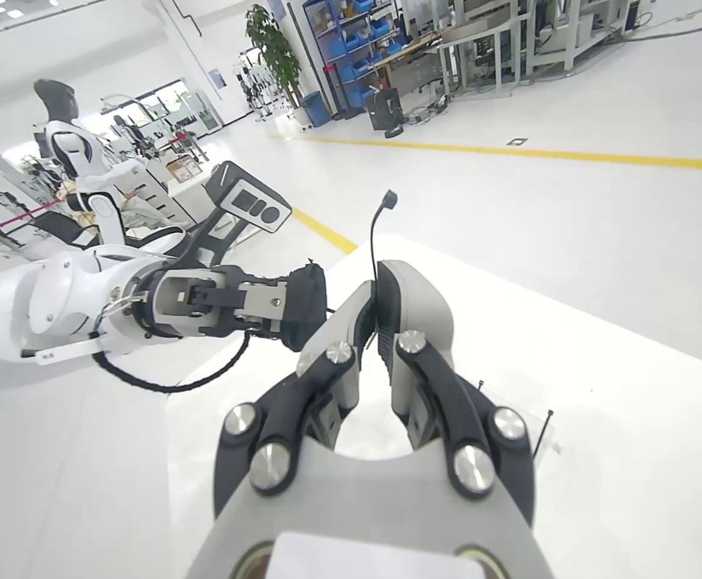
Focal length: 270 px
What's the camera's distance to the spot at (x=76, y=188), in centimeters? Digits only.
212.2
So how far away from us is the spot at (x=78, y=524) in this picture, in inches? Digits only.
51.3
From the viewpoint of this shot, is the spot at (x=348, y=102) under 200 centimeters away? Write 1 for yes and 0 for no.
0
